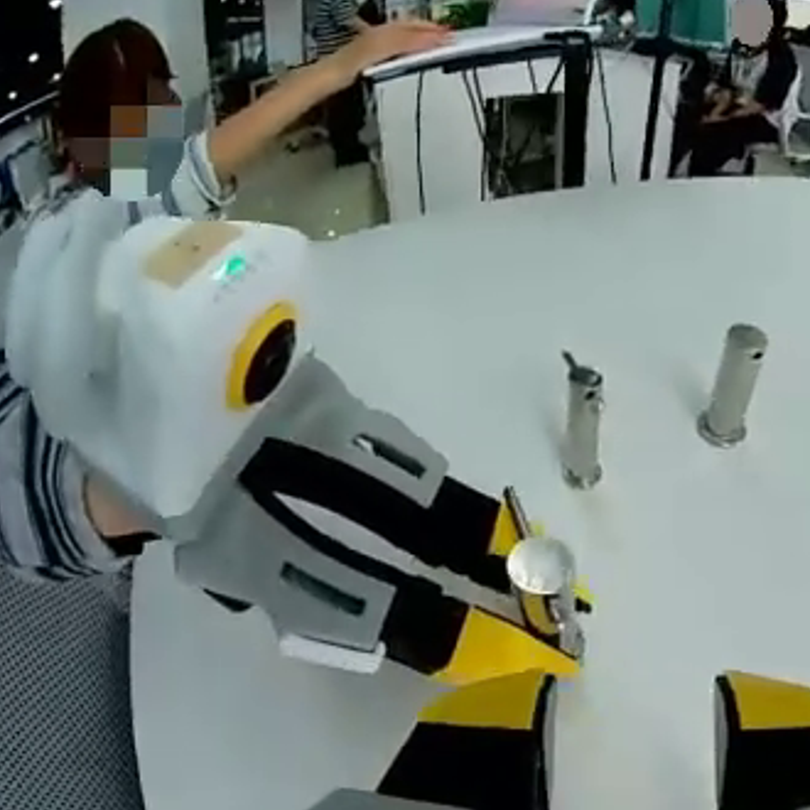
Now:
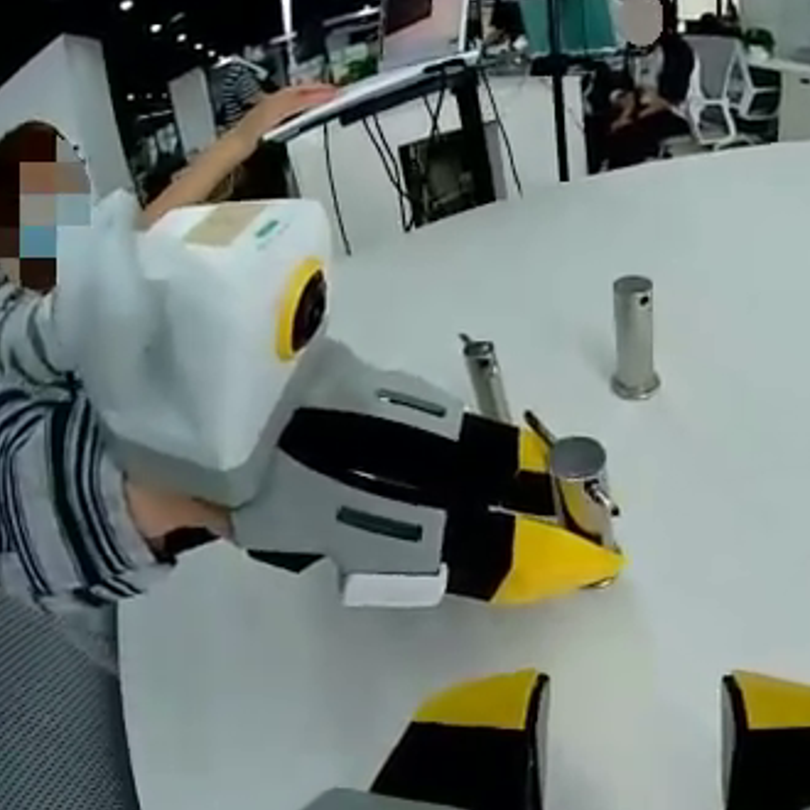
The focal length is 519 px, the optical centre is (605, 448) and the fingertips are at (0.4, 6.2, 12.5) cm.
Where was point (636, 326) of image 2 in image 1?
[739, 378]
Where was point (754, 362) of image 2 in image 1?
out of view
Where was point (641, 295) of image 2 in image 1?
[755, 351]
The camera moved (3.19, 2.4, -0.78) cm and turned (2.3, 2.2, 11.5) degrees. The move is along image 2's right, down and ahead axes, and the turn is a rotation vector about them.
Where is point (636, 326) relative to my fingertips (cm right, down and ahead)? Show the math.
Match in image 1: (739, 378)
Lens distortion: small
Without the rotation = (739, 378) rotated by (-2.3, -2.2, -11.5) degrees = (703, 377)
Disparity in x = 703 - 636 = 67 px
Pixels from centre = 703 - 605 = 98 px
Depth = (focal length * move right - pixels from centre * move ahead) / disparity = (519 * 3.19 - 98 * (-0.78)) / 67 = (1655.61 - (-76.44)) / 67 = 1732.05 / 67 = 25.9 cm
Right of the camera = (x - centre x) * depth / focal length = (636 - 605) * 25.9 / 519 = 1.5 cm
Down from the camera = (y - centre y) * depth / focal length = (326 - 448) * 25.9 / 519 = -6.1 cm
From the fingertips = (right, down, depth) - fingertips = (1.5, -6.1, 25.9) - (0.4, 6.2, 12.5) = (1.1, -12.3, 13.4) cm
Would the fingertips close on that exact spot? no
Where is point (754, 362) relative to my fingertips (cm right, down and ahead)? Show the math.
Match in image 1: out of view, so can't triangulate
Depth ≈ 30.1 cm
Right of the camera ≈ 9.0 cm
Down from the camera ≈ -5.2 cm
From the fingertips = (right, down, depth) - fingertips = (9.0, -5.2, 30.1) - (0.4, 6.2, 12.5) = (8.6, -11.4, 17.6) cm
Would the fingertips close on that exact spot? no
